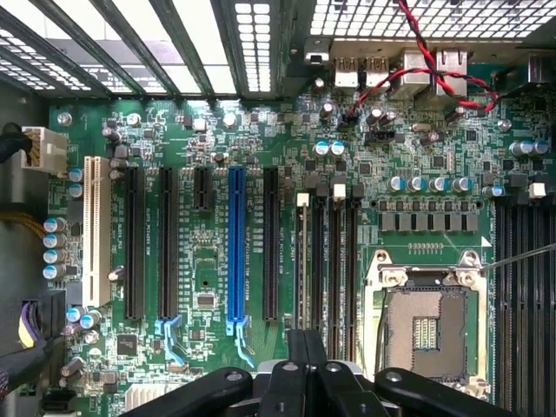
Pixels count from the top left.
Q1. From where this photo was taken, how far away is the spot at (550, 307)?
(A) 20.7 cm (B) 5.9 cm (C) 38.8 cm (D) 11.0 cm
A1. (A) 20.7 cm

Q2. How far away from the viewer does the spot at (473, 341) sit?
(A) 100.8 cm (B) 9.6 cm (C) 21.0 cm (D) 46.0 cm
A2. (C) 21.0 cm

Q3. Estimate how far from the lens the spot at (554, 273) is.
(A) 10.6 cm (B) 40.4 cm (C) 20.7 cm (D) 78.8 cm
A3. (C) 20.7 cm

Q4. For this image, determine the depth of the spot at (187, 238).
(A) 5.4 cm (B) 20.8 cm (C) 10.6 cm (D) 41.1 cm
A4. (B) 20.8 cm

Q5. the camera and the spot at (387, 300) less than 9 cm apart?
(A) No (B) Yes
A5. (A) No

